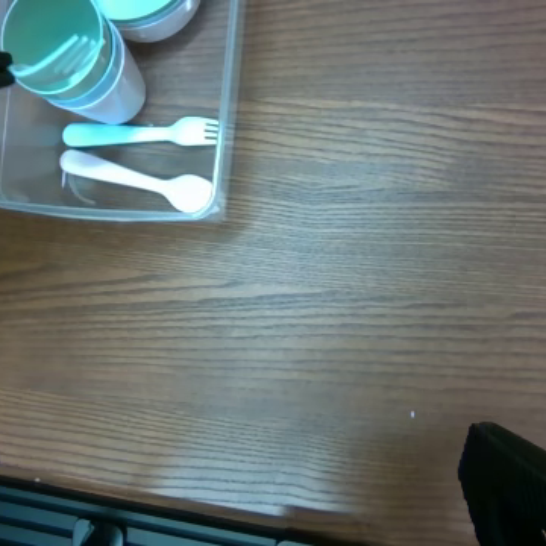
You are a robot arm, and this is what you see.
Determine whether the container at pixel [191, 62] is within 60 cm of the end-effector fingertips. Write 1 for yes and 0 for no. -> 1
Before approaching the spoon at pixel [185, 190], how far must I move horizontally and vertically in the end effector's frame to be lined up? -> left by 3.2 cm and down by 4.3 cm
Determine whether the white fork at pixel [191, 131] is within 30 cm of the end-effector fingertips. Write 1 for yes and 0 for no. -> 0
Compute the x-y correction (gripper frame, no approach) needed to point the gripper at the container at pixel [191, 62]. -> left by 2.9 cm and up by 5.8 cm
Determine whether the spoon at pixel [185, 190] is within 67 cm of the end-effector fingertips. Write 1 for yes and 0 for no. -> 1
